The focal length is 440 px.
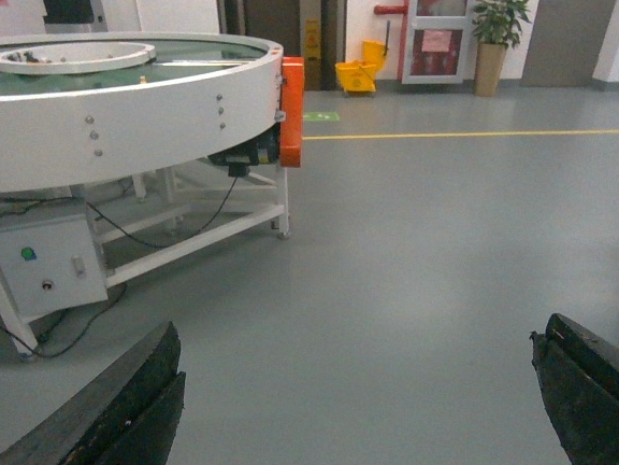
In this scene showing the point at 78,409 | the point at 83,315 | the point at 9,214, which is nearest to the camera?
the point at 78,409

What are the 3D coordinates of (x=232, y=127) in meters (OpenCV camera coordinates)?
(-0.250, -0.343, 1.430)

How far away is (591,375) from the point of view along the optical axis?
0.08 meters

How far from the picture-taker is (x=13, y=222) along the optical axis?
1.27m

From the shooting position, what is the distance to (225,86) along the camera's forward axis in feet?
4.48

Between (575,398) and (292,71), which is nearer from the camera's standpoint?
(575,398)

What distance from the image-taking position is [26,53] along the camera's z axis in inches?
73.48

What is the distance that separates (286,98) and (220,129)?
43.2 centimetres

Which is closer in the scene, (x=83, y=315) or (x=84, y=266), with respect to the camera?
(x=84, y=266)

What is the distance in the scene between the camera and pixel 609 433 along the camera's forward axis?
7.8cm

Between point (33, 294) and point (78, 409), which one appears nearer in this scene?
point (78, 409)

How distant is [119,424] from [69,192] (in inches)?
65.64

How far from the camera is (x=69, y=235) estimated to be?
1319 mm

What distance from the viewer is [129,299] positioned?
171.7cm

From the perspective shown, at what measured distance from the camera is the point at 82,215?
51.68 inches

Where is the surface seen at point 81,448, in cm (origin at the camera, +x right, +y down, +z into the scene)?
(-3.5, 3.3, 6.6)

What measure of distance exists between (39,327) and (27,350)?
0.17 m

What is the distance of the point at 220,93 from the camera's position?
1358 mm

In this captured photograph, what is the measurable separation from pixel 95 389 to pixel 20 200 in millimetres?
1578

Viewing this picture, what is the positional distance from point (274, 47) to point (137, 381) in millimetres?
1983

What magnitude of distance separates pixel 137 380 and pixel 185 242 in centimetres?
172.3

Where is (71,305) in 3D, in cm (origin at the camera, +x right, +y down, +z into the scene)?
(-77.2, 23.6, 142.3)

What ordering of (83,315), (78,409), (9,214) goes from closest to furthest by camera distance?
(78,409), (9,214), (83,315)
